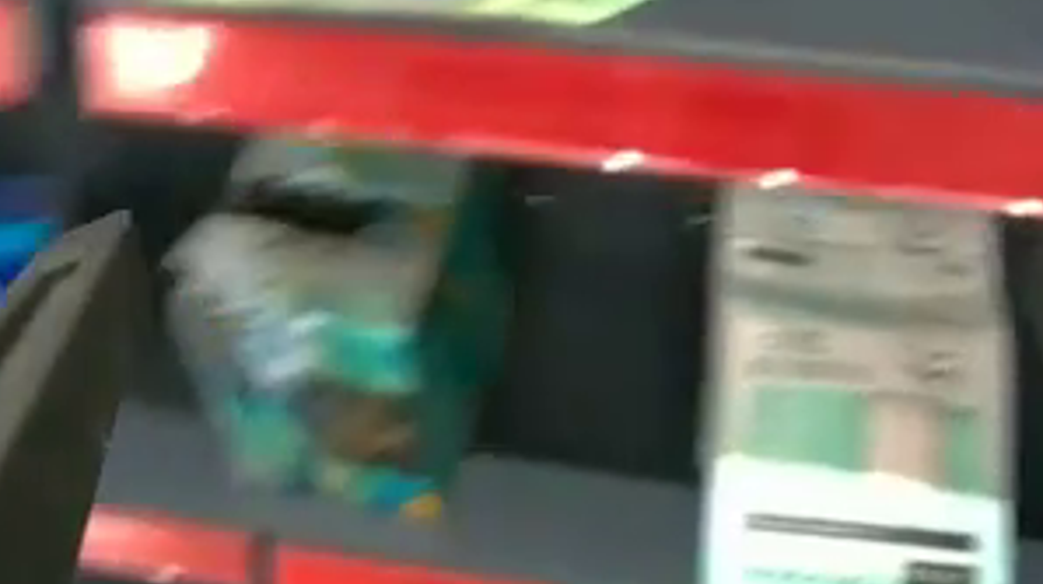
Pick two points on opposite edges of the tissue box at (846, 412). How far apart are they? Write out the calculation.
Actual size ≈ 17.7 cm
Edge pixels: (708, 406), (1005, 420)
Apparent size = √((1005 − 708)² + (420 − 406)²) = 297 px
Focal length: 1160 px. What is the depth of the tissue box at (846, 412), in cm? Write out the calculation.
Distance from the camera = focal length × actual size ÷ apparent size = 1160 × 17.7 ÷ 297 = 69.1 cm
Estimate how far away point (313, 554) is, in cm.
71.3
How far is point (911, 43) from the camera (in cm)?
41.4
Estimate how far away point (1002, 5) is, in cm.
43.3
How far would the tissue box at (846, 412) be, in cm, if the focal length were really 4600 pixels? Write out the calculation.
Distance from the camera = focal length × actual size ÷ apparent size = 4600 × 17.7 ÷ 297 = 274.1 cm
